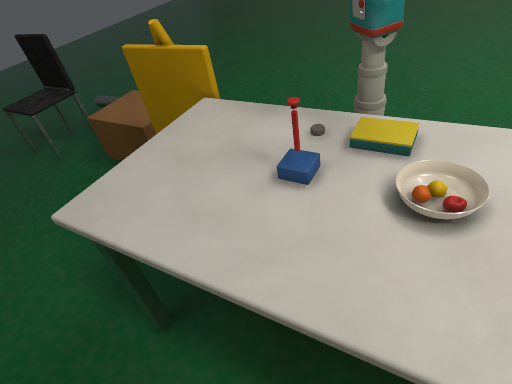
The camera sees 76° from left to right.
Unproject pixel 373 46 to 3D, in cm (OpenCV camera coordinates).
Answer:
(45.3, -56.0, 125.4)

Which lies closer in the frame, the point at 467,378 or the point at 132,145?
the point at 467,378

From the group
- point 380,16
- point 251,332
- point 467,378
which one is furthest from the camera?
point 251,332

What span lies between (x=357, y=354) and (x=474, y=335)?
0.203 meters

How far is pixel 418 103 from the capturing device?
265.6 cm

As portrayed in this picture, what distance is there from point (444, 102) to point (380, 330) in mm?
2572

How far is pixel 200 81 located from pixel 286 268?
3.522 feet

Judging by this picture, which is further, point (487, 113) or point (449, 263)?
point (487, 113)

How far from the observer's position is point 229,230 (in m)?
0.848

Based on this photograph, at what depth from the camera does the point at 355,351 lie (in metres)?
0.585

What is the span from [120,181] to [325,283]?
767mm

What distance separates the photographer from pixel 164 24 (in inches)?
253.23

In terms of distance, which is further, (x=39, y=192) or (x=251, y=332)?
(x=39, y=192)

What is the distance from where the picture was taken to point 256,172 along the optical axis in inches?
40.14

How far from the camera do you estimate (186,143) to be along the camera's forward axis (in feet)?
4.018

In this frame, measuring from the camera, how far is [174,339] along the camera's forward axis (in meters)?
1.451

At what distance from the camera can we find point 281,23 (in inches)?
202.60

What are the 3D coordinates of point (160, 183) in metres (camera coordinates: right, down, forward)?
(-0.310, -0.028, 1.055)

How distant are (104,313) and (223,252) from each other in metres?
1.148

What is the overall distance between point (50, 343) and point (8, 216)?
128.2 cm

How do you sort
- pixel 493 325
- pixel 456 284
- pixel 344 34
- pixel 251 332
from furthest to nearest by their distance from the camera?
pixel 344 34 > pixel 251 332 > pixel 456 284 > pixel 493 325

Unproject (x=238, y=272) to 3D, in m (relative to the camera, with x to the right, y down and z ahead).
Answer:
(-0.040, 0.184, 0.743)

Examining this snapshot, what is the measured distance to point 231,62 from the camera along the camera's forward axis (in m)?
4.121
